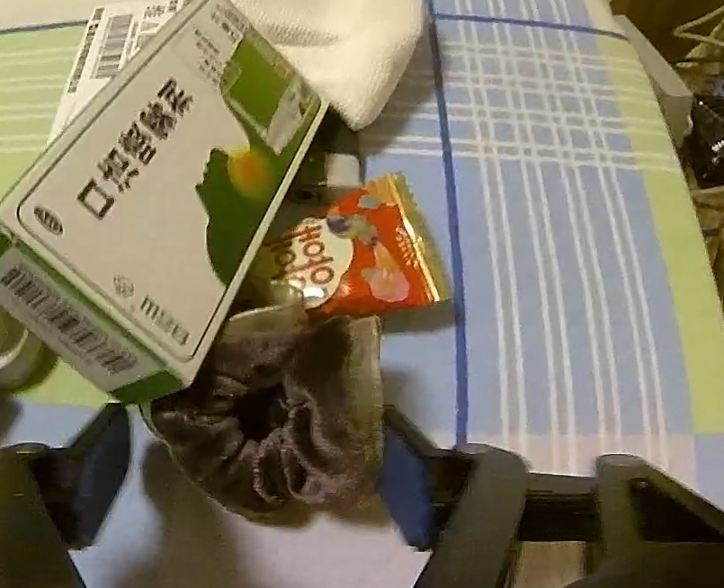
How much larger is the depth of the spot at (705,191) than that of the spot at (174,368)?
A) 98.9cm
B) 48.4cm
B
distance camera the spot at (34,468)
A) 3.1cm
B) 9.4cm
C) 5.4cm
B
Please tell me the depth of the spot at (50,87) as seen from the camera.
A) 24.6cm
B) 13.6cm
A
